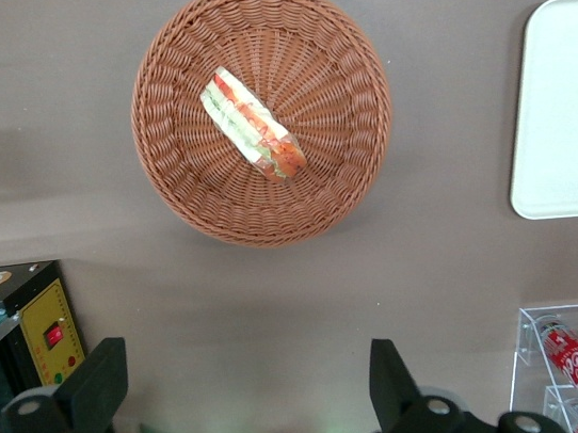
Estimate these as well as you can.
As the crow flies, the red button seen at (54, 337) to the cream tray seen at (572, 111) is 72.4 centimetres.
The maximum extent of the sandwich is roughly 14.1 centimetres.
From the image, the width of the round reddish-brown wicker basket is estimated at 28.7 centimetres.
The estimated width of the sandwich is 4.7 centimetres.
